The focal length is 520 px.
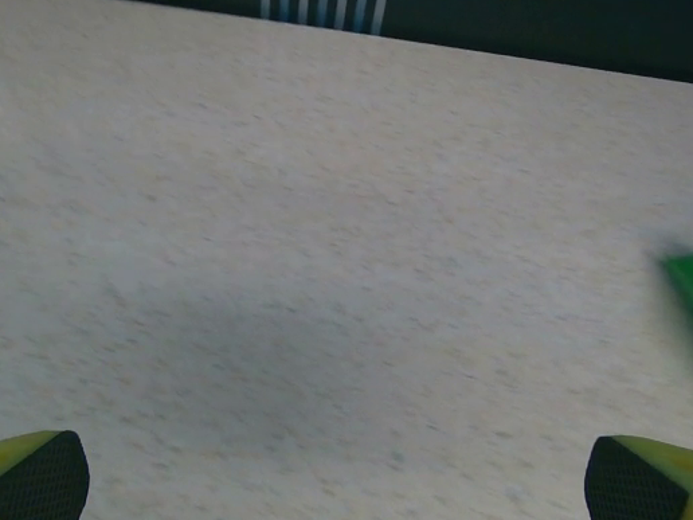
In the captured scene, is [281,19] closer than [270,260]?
No

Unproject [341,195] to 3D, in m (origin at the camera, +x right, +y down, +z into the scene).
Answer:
(-0.004, -0.047, 0.382)

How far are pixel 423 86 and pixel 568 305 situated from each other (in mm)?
237

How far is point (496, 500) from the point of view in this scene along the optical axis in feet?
0.89

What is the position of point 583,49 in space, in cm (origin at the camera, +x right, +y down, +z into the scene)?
(23.7, -21.1, 53.2)

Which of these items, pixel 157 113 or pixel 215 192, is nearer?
pixel 215 192

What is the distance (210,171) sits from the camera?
0.38 metres

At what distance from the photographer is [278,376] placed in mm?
293

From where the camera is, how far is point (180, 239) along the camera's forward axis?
0.34m

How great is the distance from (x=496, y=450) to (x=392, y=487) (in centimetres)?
6.2

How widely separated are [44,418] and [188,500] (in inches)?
3.45

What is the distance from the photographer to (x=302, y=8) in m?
0.51

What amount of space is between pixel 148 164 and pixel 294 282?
145 millimetres

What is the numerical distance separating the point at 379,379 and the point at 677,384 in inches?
7.39

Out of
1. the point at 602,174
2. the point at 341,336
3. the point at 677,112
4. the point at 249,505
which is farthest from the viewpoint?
the point at 677,112

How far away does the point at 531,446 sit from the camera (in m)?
0.29

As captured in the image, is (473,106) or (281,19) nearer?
(473,106)

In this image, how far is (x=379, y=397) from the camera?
0.29 metres

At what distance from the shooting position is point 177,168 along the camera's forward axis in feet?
1.24

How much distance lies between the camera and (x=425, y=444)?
283mm

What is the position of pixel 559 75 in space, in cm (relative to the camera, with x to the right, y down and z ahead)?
(20.6, -17.9, 51.6)

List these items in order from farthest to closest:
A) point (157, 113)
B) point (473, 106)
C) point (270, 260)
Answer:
1. point (473, 106)
2. point (157, 113)
3. point (270, 260)

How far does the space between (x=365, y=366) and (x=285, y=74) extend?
0.28 m
